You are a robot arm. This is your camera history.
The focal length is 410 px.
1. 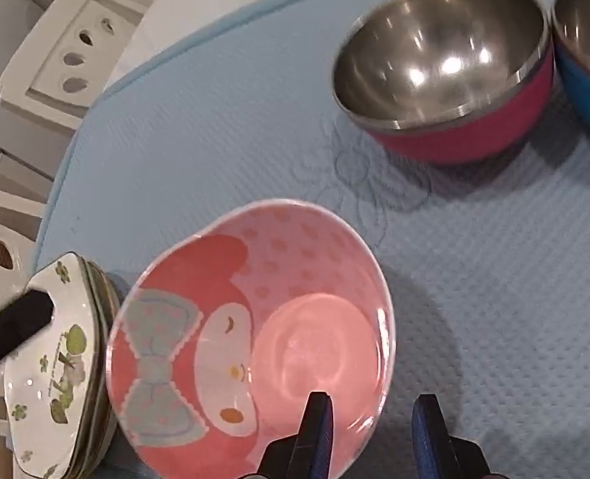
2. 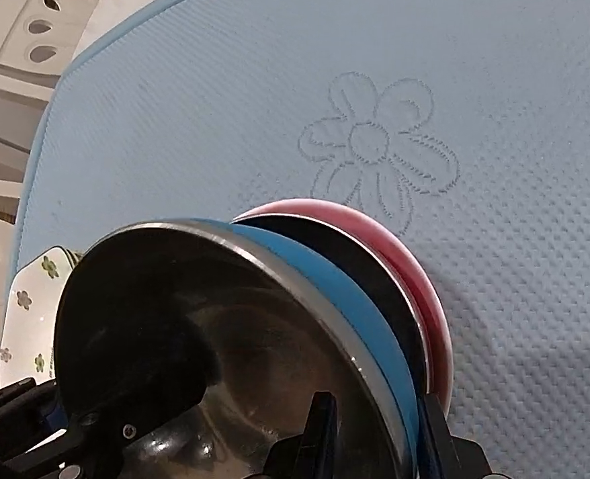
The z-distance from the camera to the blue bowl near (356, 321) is 9.4 cm.
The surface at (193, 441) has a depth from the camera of 14.7 cm.
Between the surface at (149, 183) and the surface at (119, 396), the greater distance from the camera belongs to the surface at (149, 183).
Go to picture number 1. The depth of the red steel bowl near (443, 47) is 21.3 cm.
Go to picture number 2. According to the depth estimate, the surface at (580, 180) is 16.8 cm from the camera.
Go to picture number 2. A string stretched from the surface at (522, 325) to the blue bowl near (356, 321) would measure 11.7 cm.
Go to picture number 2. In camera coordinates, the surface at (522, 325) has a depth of 16.7 cm.
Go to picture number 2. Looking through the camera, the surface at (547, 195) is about 17.5 cm away.
